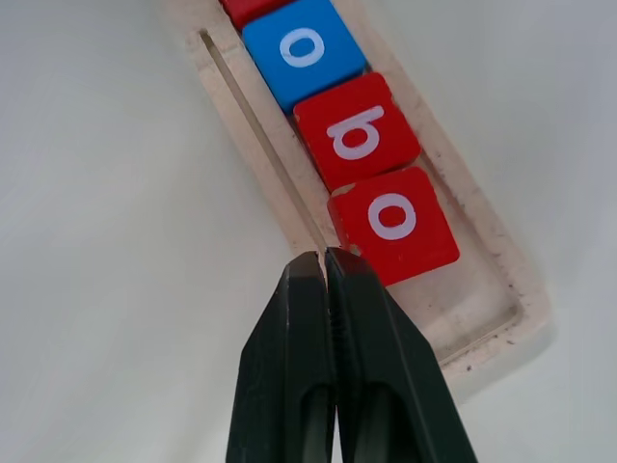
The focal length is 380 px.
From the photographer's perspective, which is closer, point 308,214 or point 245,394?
point 245,394

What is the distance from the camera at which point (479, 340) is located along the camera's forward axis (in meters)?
0.113

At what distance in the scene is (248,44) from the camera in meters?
0.132

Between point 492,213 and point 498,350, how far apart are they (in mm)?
42

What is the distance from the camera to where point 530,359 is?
0.382ft

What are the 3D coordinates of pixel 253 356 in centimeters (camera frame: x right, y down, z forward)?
(-0.9, 2.2, 6.5)

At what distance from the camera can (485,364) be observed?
0.113 meters

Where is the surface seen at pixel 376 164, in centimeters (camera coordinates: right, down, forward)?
(2.3, -2.0, 12.0)

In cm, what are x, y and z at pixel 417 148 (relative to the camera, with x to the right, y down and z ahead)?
(3.6, -2.5, 12.0)

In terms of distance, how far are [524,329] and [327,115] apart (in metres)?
0.089

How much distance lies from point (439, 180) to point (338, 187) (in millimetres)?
36

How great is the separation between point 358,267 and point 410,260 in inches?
1.15

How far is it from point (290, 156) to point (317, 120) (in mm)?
16

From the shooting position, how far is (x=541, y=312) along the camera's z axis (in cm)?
11.4

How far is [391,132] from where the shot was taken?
0.121m

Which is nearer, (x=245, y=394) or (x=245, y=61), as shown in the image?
(x=245, y=394)

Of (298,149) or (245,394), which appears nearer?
(245,394)

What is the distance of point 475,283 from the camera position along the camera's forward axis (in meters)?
0.115

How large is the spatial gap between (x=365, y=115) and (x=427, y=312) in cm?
6.4

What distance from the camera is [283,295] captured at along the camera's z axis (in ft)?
0.242

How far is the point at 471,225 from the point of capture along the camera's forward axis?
121 mm
